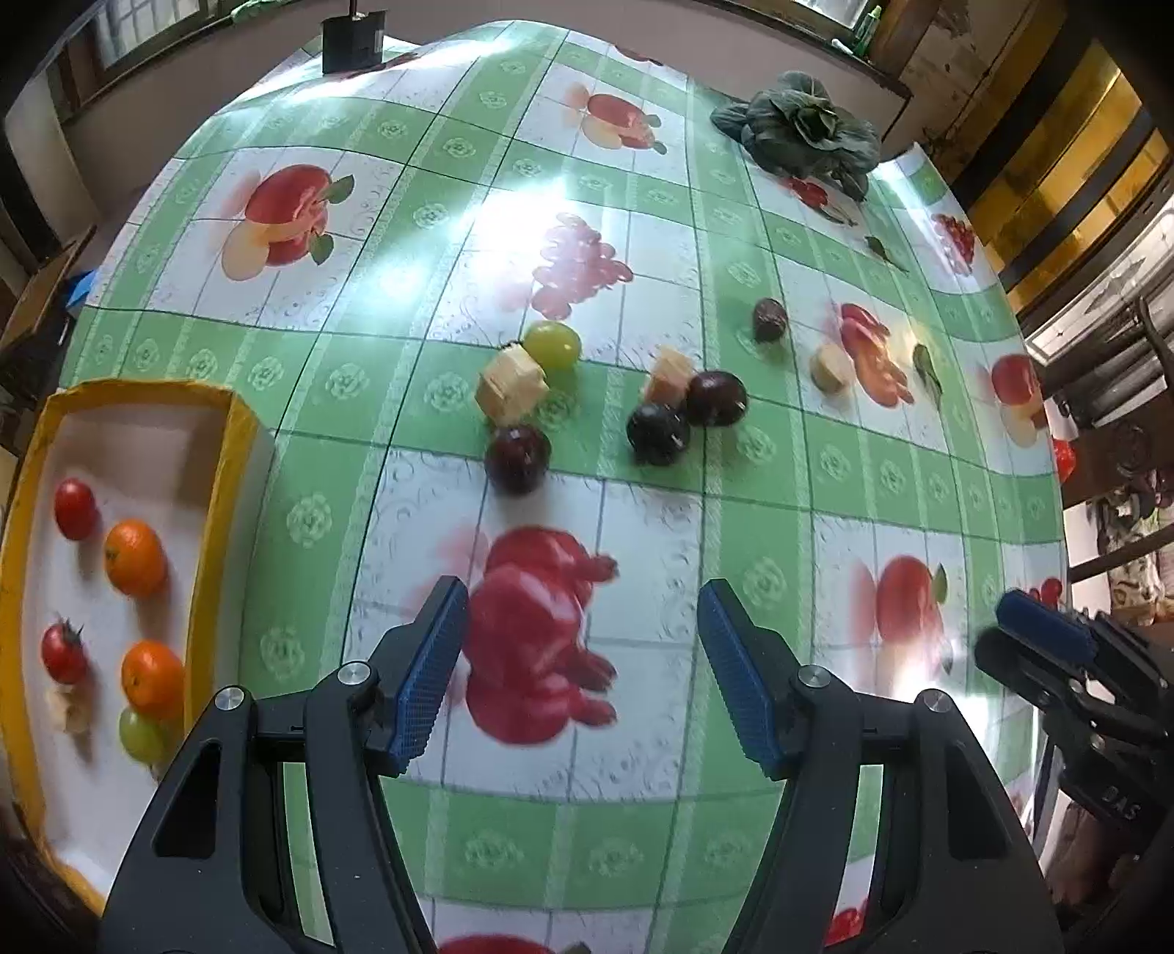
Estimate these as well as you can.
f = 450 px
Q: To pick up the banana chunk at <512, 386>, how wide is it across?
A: Roughly 2.9 cm.
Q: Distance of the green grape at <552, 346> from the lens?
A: Maybe 19.3 cm.
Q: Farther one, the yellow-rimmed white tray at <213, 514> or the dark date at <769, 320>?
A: the dark date
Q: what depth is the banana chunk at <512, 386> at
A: I'd say 17.3 cm.
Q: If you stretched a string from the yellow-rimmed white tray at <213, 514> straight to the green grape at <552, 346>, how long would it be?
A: Roughly 15.6 cm.
